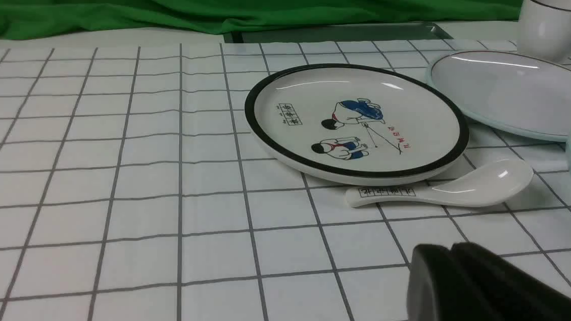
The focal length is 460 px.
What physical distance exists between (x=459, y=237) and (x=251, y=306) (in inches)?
6.00

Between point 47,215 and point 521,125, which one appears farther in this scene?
point 521,125

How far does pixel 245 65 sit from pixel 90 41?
0.191 metres

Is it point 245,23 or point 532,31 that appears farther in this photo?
point 245,23

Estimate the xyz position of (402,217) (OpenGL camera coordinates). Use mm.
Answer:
(84, -41, -328)

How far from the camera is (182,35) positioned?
1.874 feet

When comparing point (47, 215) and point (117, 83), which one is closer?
point (47, 215)

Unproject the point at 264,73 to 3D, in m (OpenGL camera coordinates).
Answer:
(-0.024, 0.095, -0.498)

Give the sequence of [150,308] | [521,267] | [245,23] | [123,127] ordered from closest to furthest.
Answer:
[150,308] < [521,267] < [123,127] < [245,23]

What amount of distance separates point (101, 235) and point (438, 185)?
24.2 centimetres

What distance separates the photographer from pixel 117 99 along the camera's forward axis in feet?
1.429

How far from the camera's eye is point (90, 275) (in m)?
0.268

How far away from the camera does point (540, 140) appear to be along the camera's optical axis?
0.400 meters

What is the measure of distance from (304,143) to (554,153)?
0.219 meters

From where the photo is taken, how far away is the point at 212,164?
0.362 m

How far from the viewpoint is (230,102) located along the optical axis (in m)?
0.444

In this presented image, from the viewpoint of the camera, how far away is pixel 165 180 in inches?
13.51

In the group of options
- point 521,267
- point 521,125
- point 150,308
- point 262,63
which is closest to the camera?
point 150,308

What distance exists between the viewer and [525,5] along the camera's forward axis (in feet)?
1.737

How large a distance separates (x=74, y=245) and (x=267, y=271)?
4.86 inches

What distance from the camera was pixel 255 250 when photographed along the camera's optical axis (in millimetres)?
293

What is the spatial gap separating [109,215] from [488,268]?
0.265 m

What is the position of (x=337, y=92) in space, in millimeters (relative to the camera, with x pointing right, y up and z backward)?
(52, 69, -458)
